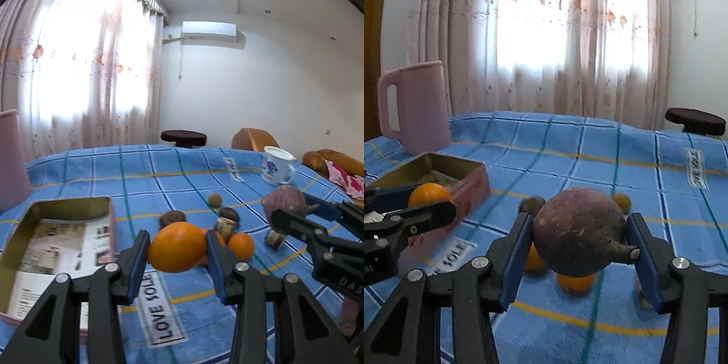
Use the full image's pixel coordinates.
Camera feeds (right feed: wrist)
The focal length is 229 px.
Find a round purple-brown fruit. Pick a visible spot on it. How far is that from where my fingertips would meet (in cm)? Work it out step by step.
Where the fingertips would meet: at (580, 222), depth ≈ 12.9 cm
Round purple-brown fruit: at (580, 231), depth ≈ 9.9 cm
Forward = object depth − fingertip depth = 9.9 − 12.9 = -3.0 cm
Right of the fingertips ≈ 0.0 cm
Down from the fingertips ≈ -0.4 cm
Total distance = √(forward² + right² + down²) = √((-3.0)² + 0.0² + (-0.4)²) = 3.0 cm
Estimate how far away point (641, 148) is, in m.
0.431
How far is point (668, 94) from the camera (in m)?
2.402
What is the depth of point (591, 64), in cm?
154.2
